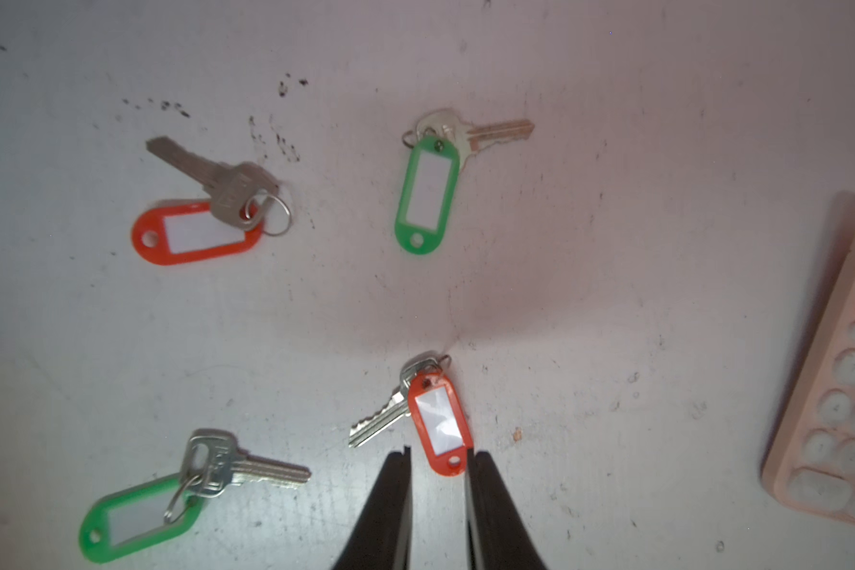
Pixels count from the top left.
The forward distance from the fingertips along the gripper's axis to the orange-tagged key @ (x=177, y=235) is 66 millimetres.
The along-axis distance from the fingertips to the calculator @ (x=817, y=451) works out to 49 millimetres.
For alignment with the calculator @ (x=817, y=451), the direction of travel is right.
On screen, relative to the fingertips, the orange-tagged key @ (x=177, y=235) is higher.
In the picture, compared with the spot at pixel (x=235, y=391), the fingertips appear lower.
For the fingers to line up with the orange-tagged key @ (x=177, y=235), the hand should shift 113 millimetres left.
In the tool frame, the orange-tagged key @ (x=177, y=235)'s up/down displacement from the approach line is 46 millimetres up.
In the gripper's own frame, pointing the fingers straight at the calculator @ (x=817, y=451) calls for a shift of 185 millimetres right and 52 millimetres down.
